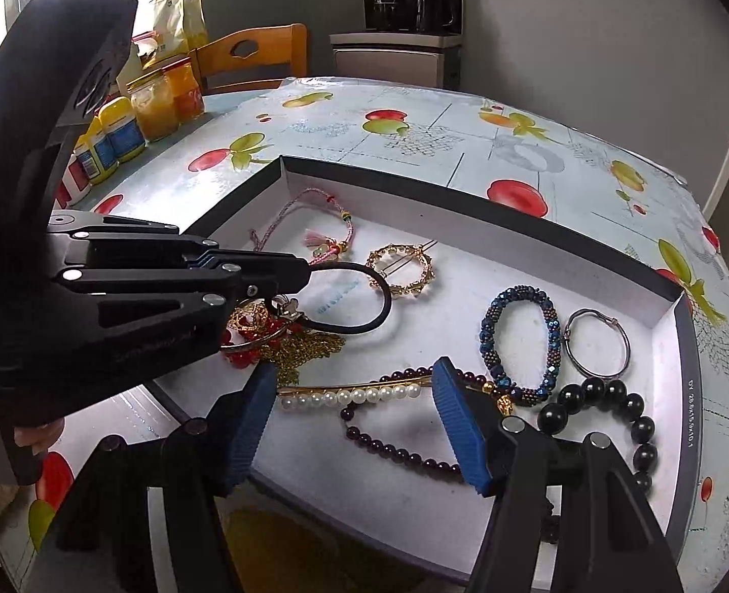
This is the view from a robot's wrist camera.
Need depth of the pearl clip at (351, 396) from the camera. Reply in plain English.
Approximately 5.2 inches.
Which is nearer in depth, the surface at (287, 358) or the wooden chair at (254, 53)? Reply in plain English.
The surface at (287, 358) is closer.
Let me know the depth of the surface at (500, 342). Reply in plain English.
5.8 inches from the camera.
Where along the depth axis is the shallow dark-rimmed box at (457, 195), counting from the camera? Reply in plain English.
6.5 inches.
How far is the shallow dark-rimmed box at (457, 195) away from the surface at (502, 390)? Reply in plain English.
Looks like 4.2 inches.
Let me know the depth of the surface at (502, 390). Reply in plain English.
The depth is 4.9 inches.
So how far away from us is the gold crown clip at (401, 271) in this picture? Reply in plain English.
I'd say 7.1 inches.
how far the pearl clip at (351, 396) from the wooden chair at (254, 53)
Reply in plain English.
The distance is about 31.7 inches.
